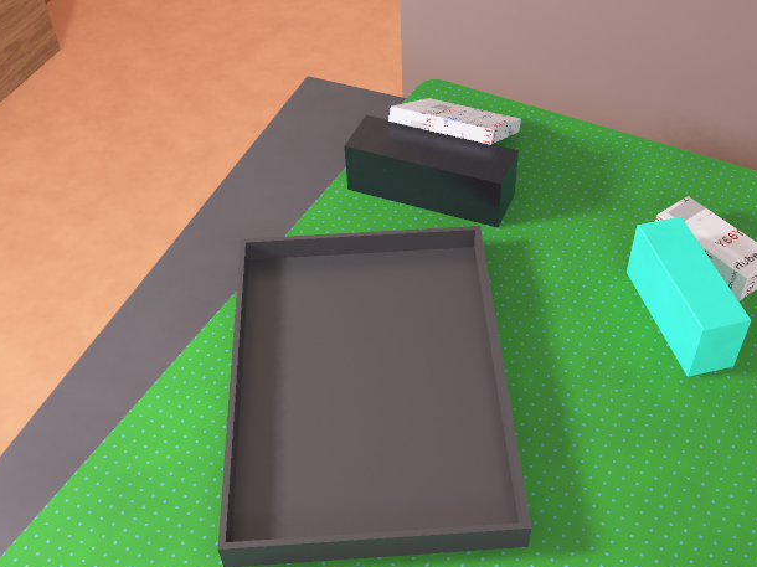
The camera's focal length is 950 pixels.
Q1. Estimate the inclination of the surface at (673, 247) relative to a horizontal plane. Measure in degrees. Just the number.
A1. 0

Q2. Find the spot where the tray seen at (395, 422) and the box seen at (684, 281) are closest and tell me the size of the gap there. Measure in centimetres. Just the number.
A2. 9

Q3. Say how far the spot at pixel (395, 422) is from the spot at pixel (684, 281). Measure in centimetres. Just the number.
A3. 19

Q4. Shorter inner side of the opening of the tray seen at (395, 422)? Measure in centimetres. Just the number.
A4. 15

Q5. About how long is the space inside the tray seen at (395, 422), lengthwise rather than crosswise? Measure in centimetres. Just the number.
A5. 22

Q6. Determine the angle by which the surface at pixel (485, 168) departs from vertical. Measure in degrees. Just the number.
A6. 90

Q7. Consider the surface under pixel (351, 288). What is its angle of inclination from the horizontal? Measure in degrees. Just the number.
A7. 0

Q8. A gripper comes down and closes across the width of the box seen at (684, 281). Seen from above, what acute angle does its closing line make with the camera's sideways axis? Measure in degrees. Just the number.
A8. 11

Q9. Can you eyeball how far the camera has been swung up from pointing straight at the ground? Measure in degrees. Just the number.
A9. 44

